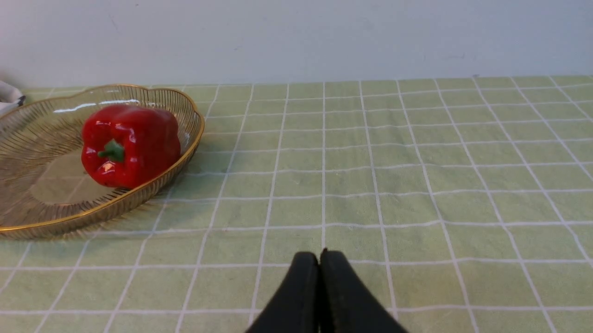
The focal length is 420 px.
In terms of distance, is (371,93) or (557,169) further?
(371,93)

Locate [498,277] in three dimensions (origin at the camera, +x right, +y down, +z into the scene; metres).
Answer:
(0.138, 0.074, 0.301)

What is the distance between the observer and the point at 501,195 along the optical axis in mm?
371

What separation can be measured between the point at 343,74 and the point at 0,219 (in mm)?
418

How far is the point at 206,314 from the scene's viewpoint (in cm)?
29.0

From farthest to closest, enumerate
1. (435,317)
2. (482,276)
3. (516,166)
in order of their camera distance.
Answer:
1. (516,166)
2. (482,276)
3. (435,317)

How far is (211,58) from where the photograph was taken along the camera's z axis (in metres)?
0.568

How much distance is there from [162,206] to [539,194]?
33.5cm

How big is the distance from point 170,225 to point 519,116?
1.279 ft

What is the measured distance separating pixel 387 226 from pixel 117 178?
9.40 inches

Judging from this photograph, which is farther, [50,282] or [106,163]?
[106,163]

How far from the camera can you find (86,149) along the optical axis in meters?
0.378

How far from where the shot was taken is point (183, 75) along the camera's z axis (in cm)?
58.9

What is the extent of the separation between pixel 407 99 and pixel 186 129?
0.878 feet

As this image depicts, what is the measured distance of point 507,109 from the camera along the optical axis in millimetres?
486

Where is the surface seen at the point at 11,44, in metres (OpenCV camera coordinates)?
(-0.399, -0.177, 0.571)

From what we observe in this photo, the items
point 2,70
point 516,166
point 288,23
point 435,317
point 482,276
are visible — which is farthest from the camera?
point 2,70

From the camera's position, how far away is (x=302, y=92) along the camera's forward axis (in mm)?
558

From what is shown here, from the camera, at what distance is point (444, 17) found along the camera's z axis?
0.512 metres

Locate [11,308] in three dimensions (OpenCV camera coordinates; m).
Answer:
(-0.212, 0.098, 0.303)

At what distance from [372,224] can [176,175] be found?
19.2 centimetres

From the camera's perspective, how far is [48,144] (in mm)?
471

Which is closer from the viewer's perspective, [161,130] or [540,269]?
[540,269]
